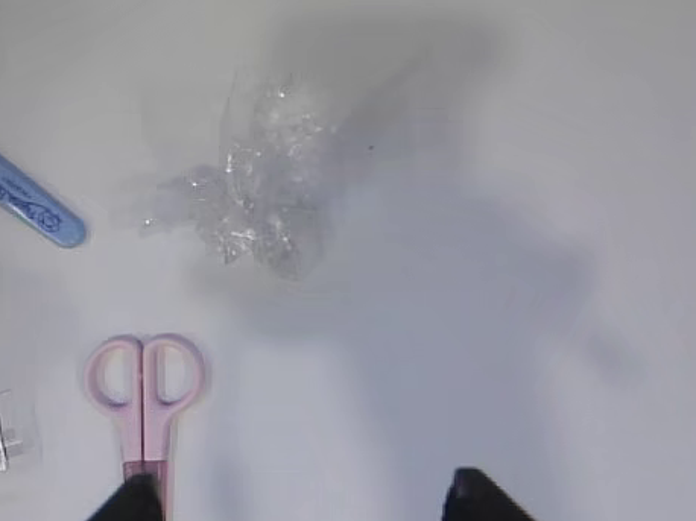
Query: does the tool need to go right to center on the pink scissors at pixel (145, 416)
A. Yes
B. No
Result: B. No
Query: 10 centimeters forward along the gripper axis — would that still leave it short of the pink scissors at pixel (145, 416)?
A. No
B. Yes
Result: B. Yes
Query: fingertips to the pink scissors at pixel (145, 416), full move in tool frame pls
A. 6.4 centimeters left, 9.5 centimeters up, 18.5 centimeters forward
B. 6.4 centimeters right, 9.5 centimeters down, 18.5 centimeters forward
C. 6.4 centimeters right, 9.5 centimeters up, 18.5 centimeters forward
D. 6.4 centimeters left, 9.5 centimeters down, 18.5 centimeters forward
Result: D. 6.4 centimeters left, 9.5 centimeters down, 18.5 centimeters forward
